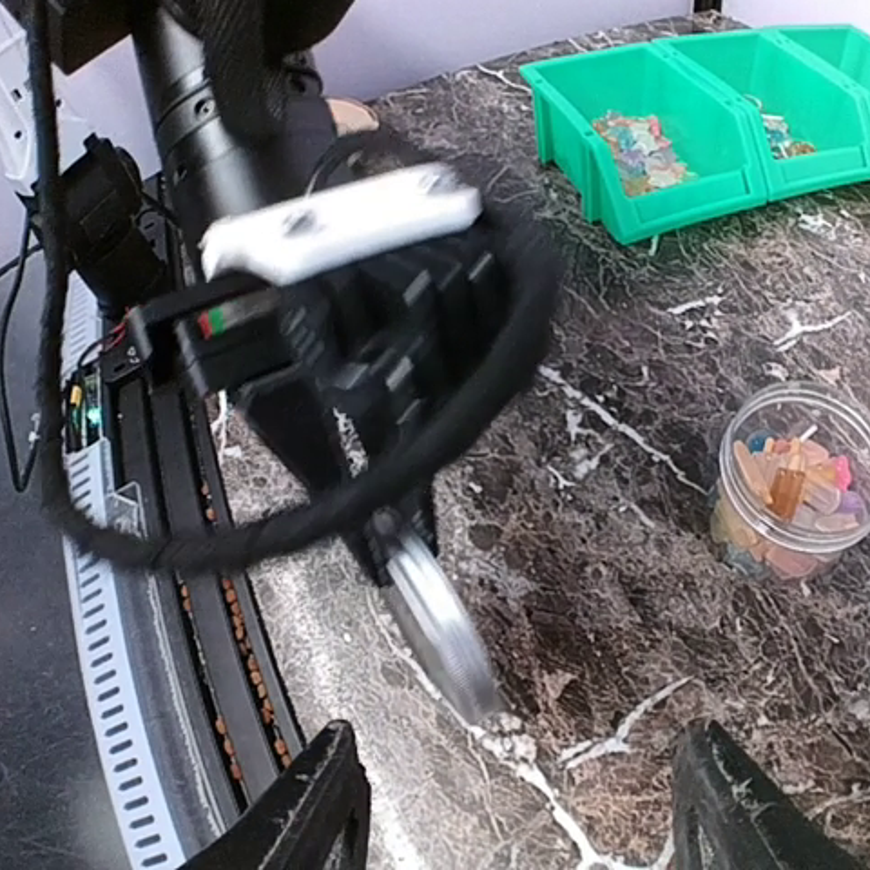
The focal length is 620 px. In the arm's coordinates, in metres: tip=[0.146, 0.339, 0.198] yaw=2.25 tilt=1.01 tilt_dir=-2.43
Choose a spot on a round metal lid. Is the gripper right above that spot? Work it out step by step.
Round metal lid: at (432, 617)
Going straight down, the gripper lands at: (549, 774)
Gap right in the picture: about -0.030 m
Gap up in the picture: about 0.044 m
Picture right, in the arm's axes = (cos(yaw), sin(yaw)) = (cos(2.25), sin(2.25)) = (-0.628, 0.778)
Picture up, in the arm's axes = (-sin(yaw), cos(yaw)) = (-0.778, -0.628)
Move = gap right * picture right + gap up * picture up = -0.030 * (-0.628, 0.778) + 0.044 * (-0.778, -0.628) = (-0.015, -0.051) m
New position = tip + move = (0.146, 0.339) + (-0.015, -0.051) = (0.131, 0.288) m
Distance to move = sqrt((-0.015)^2 + (-0.051)^2) = 0.053 m
Lined up (within 0.02 m)? 0.053 >= 0.02, so no
